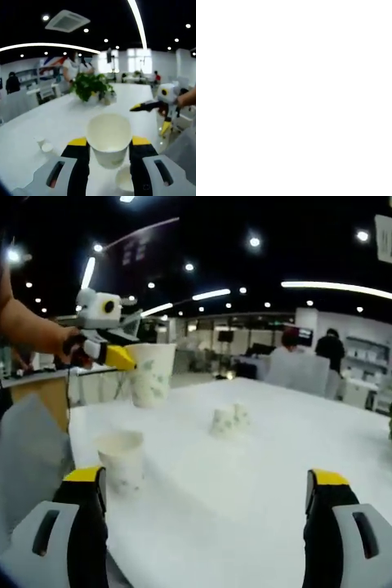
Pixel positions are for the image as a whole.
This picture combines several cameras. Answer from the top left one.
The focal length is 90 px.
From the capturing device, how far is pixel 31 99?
6.923 feet

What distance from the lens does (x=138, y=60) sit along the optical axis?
4.678 metres

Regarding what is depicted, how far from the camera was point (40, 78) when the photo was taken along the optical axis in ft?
13.616

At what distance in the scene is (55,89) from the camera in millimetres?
2794

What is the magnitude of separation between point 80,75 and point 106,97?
0.307 metres

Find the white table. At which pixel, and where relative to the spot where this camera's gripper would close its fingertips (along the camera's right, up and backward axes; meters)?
[48,122], offset (-0.380, -0.123, -0.428)

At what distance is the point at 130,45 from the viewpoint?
4626 mm

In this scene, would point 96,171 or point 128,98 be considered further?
point 128,98

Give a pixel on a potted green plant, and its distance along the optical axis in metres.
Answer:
[89, 87], 0.694 metres

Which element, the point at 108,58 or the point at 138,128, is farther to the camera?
the point at 108,58

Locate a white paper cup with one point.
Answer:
[108, 138]

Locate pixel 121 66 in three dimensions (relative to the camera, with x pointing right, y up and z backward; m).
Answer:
(1.498, 2.115, -5.384)

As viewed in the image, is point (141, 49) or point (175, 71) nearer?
point (175, 71)

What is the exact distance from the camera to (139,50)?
440.8 centimetres

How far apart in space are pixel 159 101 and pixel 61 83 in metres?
2.751

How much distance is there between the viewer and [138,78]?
2936 millimetres

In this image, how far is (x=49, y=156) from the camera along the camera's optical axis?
0.220m

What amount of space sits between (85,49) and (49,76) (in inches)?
106.34

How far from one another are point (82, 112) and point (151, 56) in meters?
5.414

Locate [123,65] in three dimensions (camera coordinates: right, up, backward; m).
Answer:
(1.617, 2.126, -5.304)
